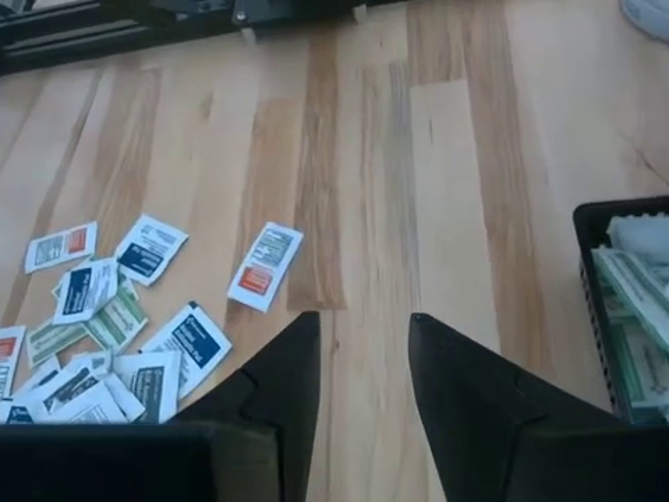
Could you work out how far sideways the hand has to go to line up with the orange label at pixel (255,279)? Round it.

Left by 2 inches

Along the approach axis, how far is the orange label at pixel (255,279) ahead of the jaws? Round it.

About 8 inches

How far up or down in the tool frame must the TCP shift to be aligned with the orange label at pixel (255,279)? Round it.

Down by 3 inches

